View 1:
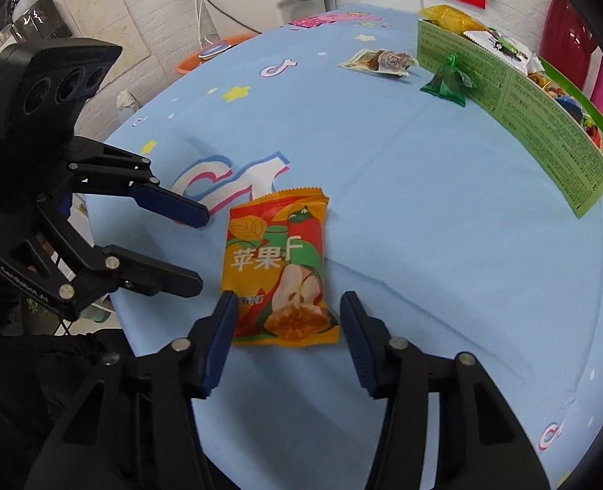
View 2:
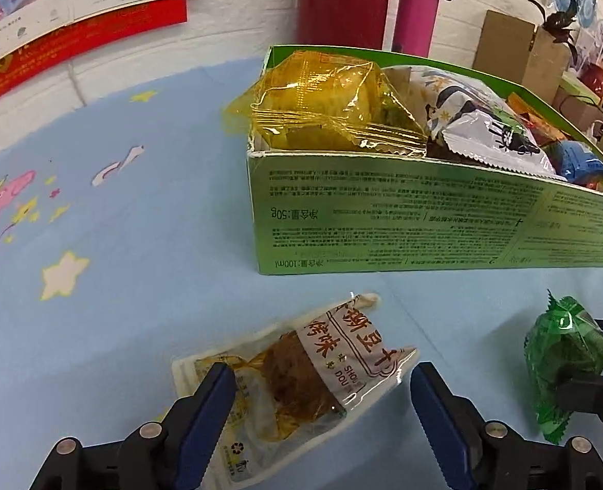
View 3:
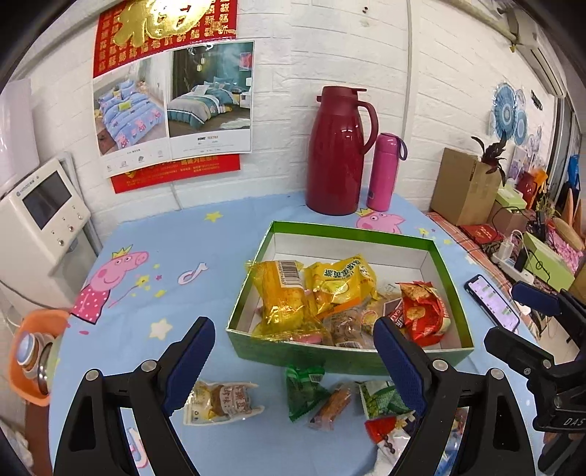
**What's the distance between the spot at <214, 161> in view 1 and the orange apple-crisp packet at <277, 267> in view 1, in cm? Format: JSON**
{"result_cm": 13.5}

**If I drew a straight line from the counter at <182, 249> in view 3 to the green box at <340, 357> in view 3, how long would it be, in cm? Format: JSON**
{"result_cm": 37.0}

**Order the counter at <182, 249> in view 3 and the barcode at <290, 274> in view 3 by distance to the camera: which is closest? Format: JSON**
{"result": "barcode"}

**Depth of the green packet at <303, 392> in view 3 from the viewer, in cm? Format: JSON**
{"result_cm": 19.7}

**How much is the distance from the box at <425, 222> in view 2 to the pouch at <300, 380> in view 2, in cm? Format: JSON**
{"result_cm": 8.7}

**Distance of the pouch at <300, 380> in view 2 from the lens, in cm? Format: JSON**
{"result_cm": 11.1}

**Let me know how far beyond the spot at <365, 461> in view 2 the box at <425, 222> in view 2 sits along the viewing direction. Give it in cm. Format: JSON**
{"result_cm": 3.6}

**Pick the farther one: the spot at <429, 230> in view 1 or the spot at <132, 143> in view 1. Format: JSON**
{"result": "spot at <132, 143> in view 1"}

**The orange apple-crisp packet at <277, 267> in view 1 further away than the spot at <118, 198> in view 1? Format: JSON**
{"result": false}

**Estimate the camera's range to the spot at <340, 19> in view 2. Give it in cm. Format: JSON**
{"result_cm": 36.8}

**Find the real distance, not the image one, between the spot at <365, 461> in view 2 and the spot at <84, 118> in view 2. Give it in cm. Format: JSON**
{"result_cm": 49.0}

